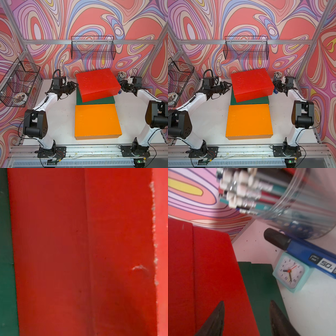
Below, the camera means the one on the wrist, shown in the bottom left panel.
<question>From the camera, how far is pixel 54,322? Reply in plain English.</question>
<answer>5.2 inches, roughly.</answer>
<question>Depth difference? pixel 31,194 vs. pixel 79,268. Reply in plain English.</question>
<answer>The gap is 0.8 inches.</answer>
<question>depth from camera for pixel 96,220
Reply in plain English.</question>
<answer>The depth is 4.3 inches.</answer>
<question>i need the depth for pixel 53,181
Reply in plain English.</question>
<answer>That's 5.0 inches.</answer>
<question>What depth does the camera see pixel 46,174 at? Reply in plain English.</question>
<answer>Pixel 46,174 sits about 5.2 inches away.</answer>
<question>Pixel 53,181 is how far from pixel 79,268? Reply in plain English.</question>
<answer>Just about 2.4 inches.</answer>
